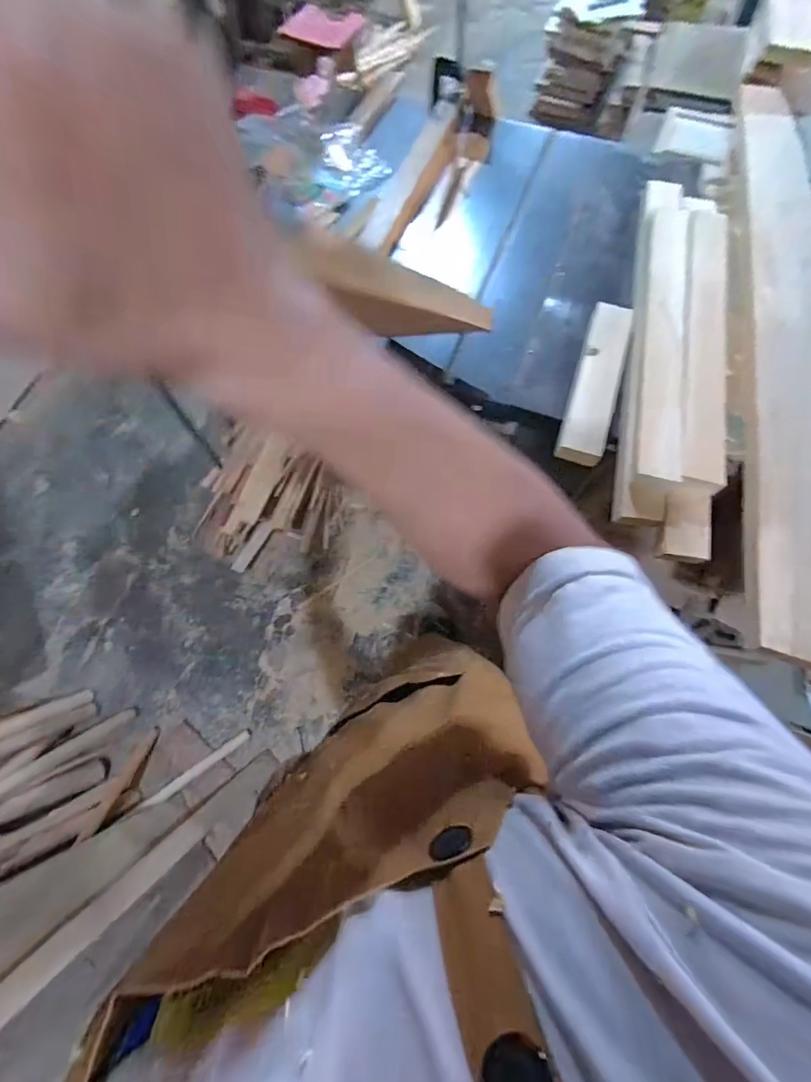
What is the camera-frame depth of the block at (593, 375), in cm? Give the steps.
Opposite edges: (615, 305), (575, 464)
Actual span parallel to the image plane ~ 26.3 cm
Span in pixels = sqrt((615 - 575)**2 + (464 - 305)**2) = 164 px
Focal length ~ 460 px
Depth = focal length * actual span / span in pixels = 460 * 26.3 / 164 = 73.8 cm
